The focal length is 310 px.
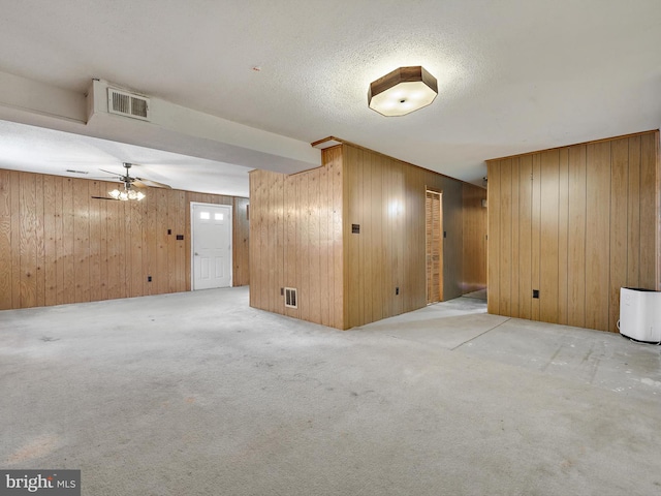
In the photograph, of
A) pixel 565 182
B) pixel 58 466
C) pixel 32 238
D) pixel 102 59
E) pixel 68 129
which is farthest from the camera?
pixel 32 238

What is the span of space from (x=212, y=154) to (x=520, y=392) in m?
3.80

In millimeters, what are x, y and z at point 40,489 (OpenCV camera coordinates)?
(-1384, 1152, 1463)

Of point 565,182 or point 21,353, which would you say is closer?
point 21,353

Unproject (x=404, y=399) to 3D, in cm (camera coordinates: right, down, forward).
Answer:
(54, 110, 224)

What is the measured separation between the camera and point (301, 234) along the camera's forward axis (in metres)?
4.74

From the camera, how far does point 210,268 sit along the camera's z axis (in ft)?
26.5

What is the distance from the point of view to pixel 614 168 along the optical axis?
3.90 meters

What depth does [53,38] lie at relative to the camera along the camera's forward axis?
77.9 inches

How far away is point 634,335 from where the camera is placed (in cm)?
350

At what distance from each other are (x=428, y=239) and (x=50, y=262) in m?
7.22

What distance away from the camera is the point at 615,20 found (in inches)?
71.6

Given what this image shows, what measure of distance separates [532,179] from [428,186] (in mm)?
1644

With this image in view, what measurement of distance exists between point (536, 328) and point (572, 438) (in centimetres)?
271

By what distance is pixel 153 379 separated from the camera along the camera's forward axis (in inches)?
102

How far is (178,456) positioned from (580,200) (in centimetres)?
521

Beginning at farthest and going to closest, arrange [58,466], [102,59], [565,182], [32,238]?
[32,238], [565,182], [102,59], [58,466]

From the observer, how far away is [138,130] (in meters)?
2.83

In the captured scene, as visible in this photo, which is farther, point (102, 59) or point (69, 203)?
point (69, 203)

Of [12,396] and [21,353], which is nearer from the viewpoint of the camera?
[12,396]

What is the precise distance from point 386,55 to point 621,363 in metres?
3.47

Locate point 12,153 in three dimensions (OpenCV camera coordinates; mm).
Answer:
(-4682, -1393, 4516)

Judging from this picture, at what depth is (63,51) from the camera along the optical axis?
211 cm
